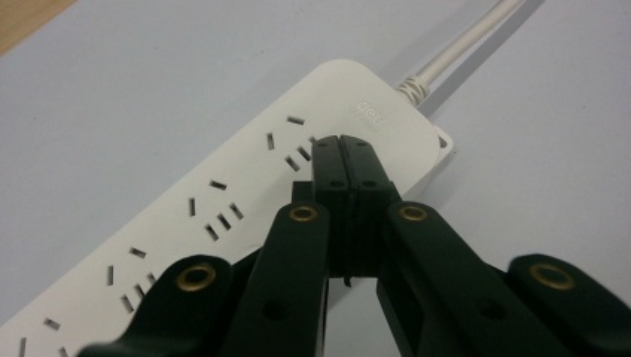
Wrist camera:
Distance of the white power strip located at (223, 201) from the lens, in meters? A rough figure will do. About 0.14 m from the camera.
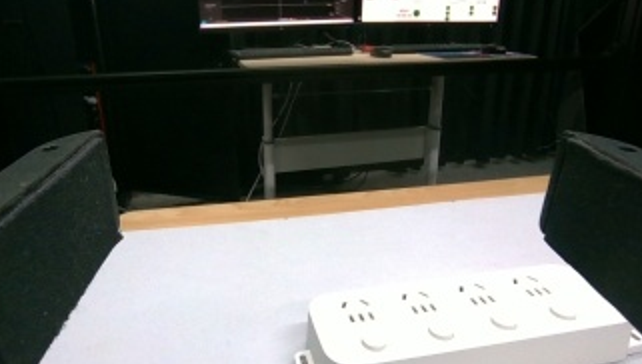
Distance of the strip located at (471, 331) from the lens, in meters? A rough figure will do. About 0.27 m from the camera.
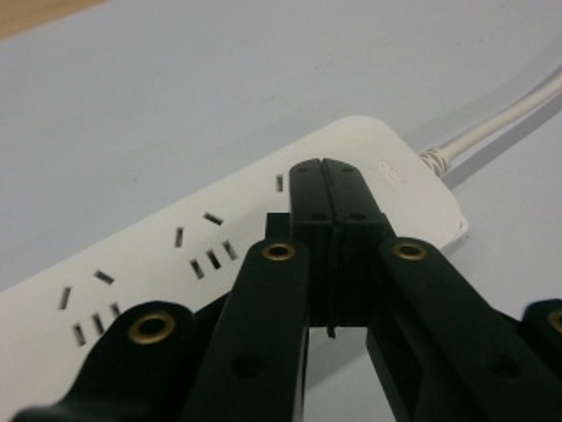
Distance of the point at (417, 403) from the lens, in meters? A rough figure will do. About 0.06 m from the camera.
